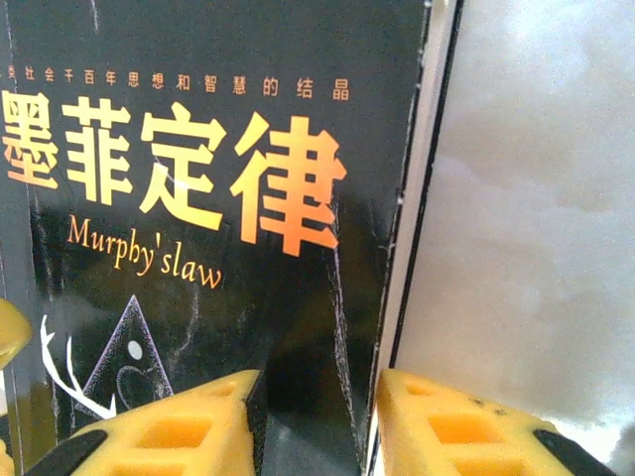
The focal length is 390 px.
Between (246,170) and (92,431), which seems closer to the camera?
(92,431)

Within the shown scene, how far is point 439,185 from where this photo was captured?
3.31 inches

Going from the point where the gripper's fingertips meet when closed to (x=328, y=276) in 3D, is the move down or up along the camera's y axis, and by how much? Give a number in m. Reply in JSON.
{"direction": "up", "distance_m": 0.028}

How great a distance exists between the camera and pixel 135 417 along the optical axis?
6.9cm

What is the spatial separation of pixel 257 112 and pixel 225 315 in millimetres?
49

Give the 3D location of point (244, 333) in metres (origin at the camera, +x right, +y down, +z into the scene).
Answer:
(-0.018, 0.022, 0.096)

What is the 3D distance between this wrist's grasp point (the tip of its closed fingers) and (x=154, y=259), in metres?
0.055

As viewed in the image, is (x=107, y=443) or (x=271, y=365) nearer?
(x=107, y=443)

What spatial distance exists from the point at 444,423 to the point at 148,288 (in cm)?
8.1

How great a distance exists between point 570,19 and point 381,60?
1.34 inches

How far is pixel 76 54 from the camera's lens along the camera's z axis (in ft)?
0.334

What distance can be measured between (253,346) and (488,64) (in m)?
0.081

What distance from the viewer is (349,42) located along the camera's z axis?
7.4 centimetres

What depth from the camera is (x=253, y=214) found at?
0.288 ft

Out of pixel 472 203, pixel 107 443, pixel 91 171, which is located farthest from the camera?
pixel 91 171

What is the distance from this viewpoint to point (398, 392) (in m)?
0.077

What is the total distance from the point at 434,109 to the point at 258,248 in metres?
0.048

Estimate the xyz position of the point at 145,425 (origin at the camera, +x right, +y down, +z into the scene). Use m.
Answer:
(-0.030, 0.032, 0.067)

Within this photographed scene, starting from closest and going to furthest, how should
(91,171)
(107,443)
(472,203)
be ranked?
1. (107,443)
2. (472,203)
3. (91,171)

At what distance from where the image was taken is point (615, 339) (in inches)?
3.00

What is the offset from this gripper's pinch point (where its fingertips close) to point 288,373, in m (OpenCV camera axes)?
(-0.008, -0.004, 0.000)

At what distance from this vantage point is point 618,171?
0.071m

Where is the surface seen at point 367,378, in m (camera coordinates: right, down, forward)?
(0.011, 0.030, 0.085)

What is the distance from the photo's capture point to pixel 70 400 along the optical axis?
0.434ft

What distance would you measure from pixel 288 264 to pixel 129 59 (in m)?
0.064

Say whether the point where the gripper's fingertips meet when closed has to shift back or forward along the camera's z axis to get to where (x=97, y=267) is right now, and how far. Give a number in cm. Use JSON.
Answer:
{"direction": "forward", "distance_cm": 2.0}
